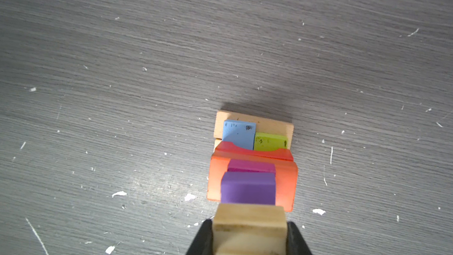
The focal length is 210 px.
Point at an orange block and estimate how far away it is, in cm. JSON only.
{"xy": [286, 169], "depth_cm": 14.1}
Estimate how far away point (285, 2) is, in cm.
20.4
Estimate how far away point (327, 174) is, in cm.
21.5
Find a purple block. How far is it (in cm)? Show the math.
Location: (244, 187)
Opposite edges: (221, 186), (275, 189)
Size in pixels = √((275 − 221)² + (189 − 186)²) = 54 px
Actual size ≈ 2.9 cm
Distance from the camera = focal length × actual size ÷ size in pixels = 210 × 2.9 ÷ 54 = 11.3 cm
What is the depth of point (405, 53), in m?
0.20
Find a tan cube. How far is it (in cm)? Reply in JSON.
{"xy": [248, 227], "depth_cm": 8.4}
